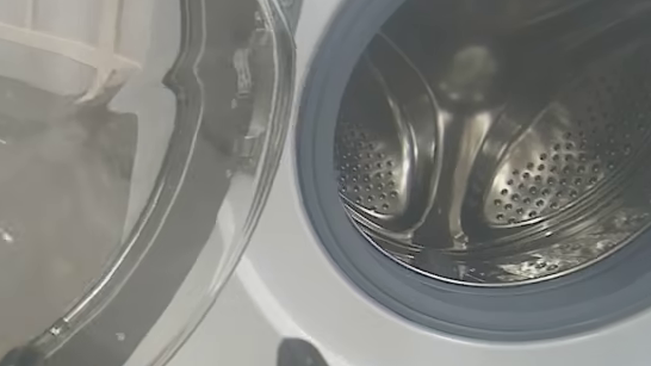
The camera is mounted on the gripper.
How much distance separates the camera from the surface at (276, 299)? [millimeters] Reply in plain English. From where the picture was taken, the surface at (276, 299) is about 531 millimeters away.
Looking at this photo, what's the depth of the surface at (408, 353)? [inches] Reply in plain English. The surface at (408, 353) has a depth from the camera of 22 inches.
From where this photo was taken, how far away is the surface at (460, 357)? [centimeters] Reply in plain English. In this image, the depth of the surface at (460, 357) is roughly 54 centimeters.
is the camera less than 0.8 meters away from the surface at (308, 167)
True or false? true
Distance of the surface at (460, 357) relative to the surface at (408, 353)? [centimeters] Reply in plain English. The segment joining the surface at (408, 353) and the surface at (460, 357) has a length of 4 centimeters.
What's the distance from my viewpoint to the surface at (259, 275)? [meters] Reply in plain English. The depth of the surface at (259, 275) is 0.52 meters.
